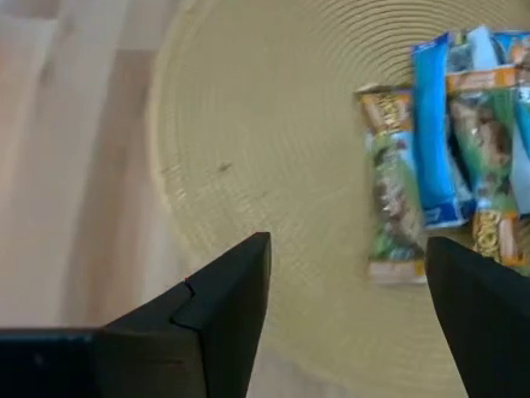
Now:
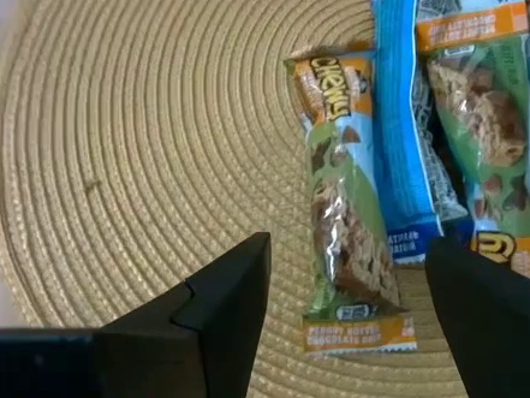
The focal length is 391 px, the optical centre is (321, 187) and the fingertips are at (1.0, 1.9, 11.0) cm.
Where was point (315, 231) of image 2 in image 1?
[376, 202]
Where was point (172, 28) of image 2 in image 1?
[276, 64]
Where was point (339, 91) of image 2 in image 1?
[393, 116]
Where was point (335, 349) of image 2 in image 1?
[386, 279]
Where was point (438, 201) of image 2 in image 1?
[455, 188]
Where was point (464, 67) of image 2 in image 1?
[474, 106]
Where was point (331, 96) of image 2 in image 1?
[388, 119]
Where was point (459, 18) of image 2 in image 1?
[473, 74]
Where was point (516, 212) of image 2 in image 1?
[503, 196]
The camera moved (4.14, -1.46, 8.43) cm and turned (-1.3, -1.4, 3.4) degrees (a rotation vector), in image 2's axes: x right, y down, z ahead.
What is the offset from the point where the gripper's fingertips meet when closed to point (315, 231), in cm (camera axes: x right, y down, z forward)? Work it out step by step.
Match in image 1: (376, 202)
Lens distortion: small
Without the rotation = (376, 202) rotated by (1.3, 1.4, -3.4) degrees = (386, 190)
Shift in x = 386 - 315 = 71 px
Pixels from centre = 386 - 321 = 65 px
Depth = (focal length * move right - pixels from centre * move ahead) / shift = (391 * 4.14 - 65 * 8.43) / 71 = (1618.74 - 547.95) / 71 = 1070.79 / 71 = 15.1 cm
Right of the camera = (x - centre x) * depth / focal length = (315 - 321) * 15.1 / 391 = -0.2 cm
Down from the camera = (y - centre y) * depth / focal length = (231 - 187) * 15.1 / 391 = 1.7 cm
Offset = (right, down, depth) - fingertips = (-0.2, 1.7, 15.1) - (1.0, 1.9, 11.0) = (-1.2, -0.2, 4.1) cm
Is that point where the fingertips would close? no
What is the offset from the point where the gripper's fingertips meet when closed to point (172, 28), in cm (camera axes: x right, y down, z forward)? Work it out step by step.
Match in image 1: (276, 64)
Lens distortion: small
Without the rotation = (276, 64) rotated by (1.3, 1.4, -3.4) degrees = (278, 57)
Shift in x = 278 - 172 = 106 px
Pixels from centre = 278 - 321 = -43 px
Depth = (focal length * move right - pixels from centre * move ahead) / shift = (391 * 4.14 - (-43) * 8.43) / 106 = (1618.74 - (-362.49)) / 106 = 1981.23 / 106 = 18.7 cm
Right of the camera = (x - centre x) * depth / focal length = (172 - 321) * 18.7 / 391 = -7.1 cm
Down from the camera = (y - centre y) * depth / focal length = (28 - 187) * 18.7 / 391 = -7.6 cm
Offset = (right, down, depth) - fingertips = (-7.1, -7.6, 18.7) - (1.0, 1.9, 11.0) = (-8.1, -9.5, 7.7) cm
Is that point where the fingertips would close? no
